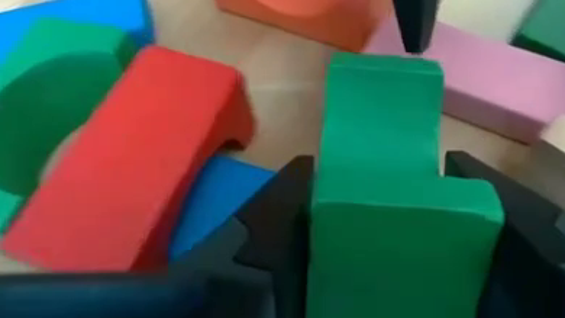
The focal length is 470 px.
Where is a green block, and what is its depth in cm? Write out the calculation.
Position in the image: (396, 201)
Edge pixels: (312, 188), (501, 208)
Apparent size = √((501 - 312)² + (208 - 188)²) = 190 px
Physical size ≈ 3.1 cm
Distance = focal length · physical size / apparent size = 470 · 3.1 / 190 = 7.7 cm
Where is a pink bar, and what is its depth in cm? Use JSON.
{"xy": [513, 80], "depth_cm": 13.8}
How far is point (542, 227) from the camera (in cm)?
7.1
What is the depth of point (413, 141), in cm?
9.9
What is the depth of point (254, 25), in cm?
17.2
